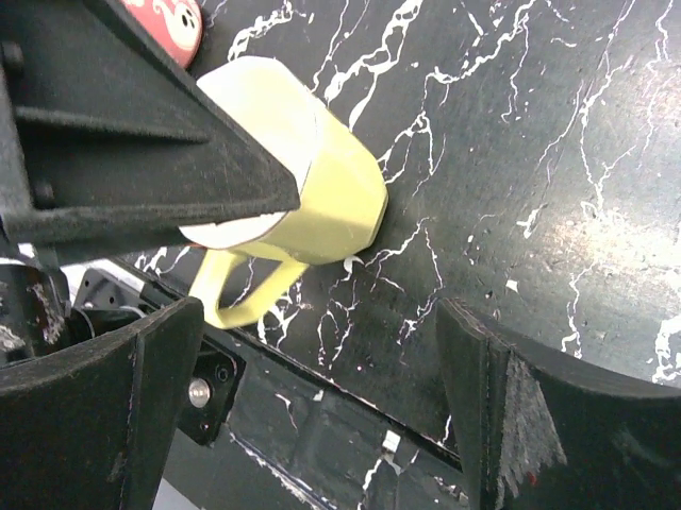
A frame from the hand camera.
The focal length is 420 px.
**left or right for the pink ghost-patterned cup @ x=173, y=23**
Left, I think.

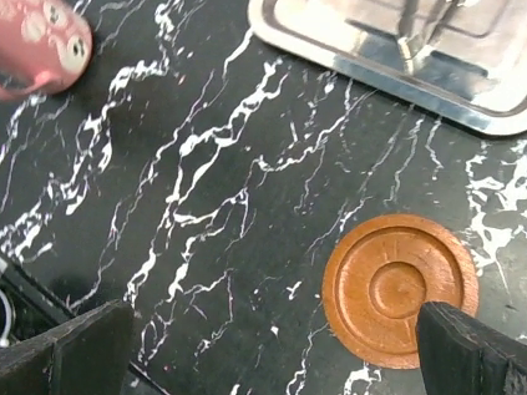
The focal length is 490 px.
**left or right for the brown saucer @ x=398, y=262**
Right, I think.

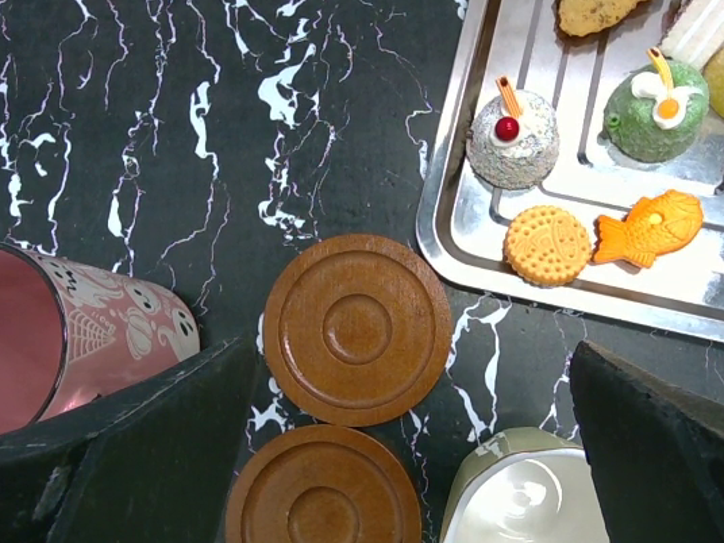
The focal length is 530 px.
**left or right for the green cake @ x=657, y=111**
Right, I think.

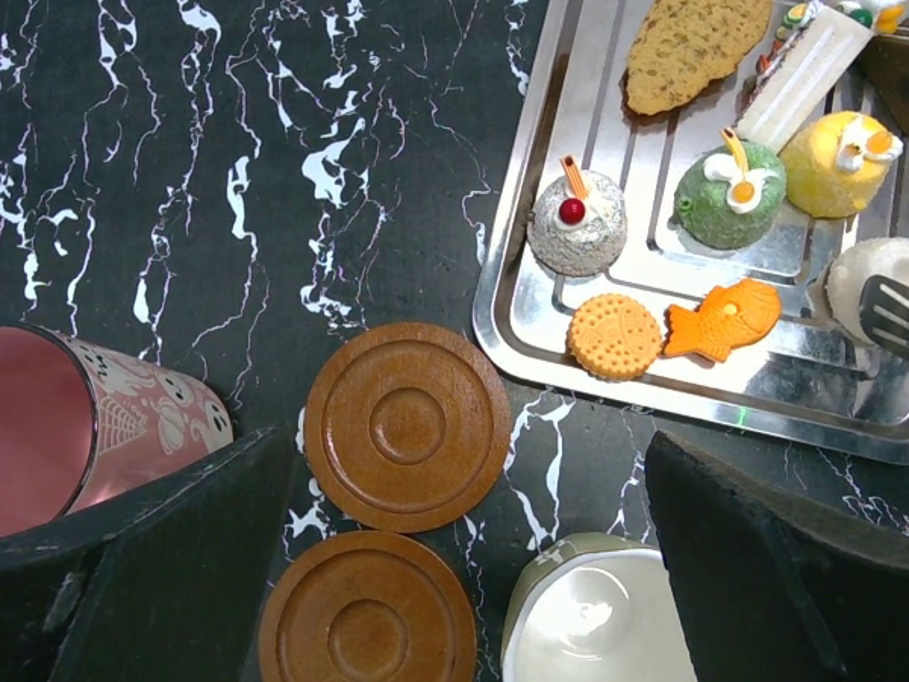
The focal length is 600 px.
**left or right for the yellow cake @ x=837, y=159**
Right, I think.

